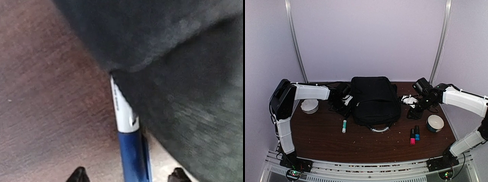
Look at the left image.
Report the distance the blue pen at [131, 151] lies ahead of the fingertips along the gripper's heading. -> Approximately 1.4 centimetres.
